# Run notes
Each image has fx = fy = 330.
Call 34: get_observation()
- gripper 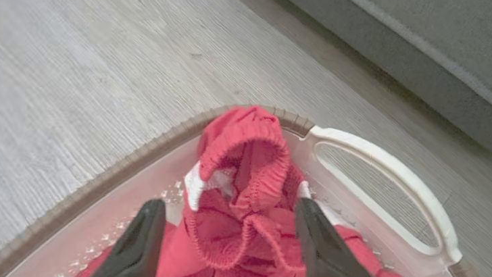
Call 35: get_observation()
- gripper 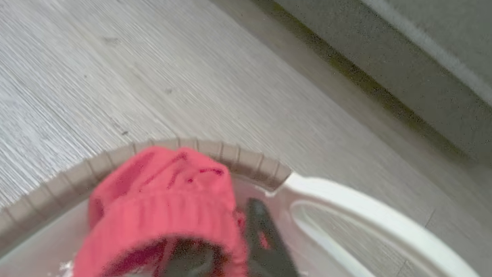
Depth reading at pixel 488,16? Depth: 20.0 cm.
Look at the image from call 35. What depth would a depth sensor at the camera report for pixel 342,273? It's roughly 14.3 cm from the lens.
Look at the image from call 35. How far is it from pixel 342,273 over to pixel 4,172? Best guess: 26.0 cm.
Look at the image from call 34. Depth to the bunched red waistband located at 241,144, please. 19.1 cm.
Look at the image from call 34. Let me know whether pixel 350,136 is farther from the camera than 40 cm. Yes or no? No.
